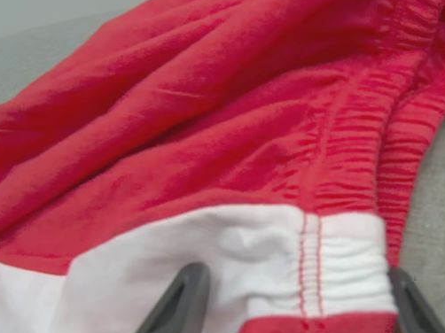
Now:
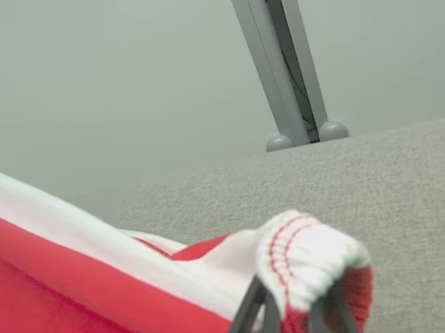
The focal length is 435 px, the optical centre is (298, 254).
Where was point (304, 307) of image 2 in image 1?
moved
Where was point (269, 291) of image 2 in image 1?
moved
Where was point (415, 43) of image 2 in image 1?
out of view
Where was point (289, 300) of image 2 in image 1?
moved
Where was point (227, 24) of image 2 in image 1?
out of view
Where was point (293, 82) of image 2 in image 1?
out of view
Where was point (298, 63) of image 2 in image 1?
out of view
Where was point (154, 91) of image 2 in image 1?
out of view
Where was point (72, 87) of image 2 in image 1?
out of view
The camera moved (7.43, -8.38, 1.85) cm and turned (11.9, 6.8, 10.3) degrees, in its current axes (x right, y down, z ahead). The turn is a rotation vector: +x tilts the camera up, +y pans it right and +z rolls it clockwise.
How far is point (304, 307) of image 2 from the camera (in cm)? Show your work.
Match in image 1: it moved, so can't triangulate
Depth by eye ≈ 8.4 cm
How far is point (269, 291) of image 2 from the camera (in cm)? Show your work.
Match in image 1: it moved, so can't triangulate
Depth by eye ≈ 8.8 cm
